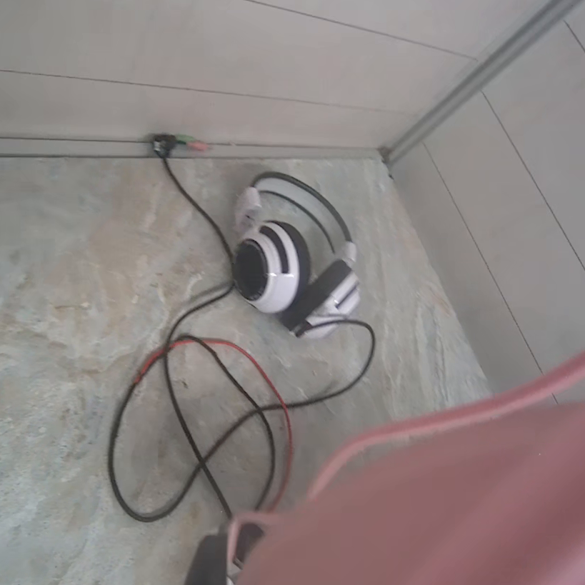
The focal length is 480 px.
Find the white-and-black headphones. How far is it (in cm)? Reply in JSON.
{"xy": [271, 268], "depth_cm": 52.1}
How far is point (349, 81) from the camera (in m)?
0.694
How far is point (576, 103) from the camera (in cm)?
68.1
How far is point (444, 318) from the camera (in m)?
0.773
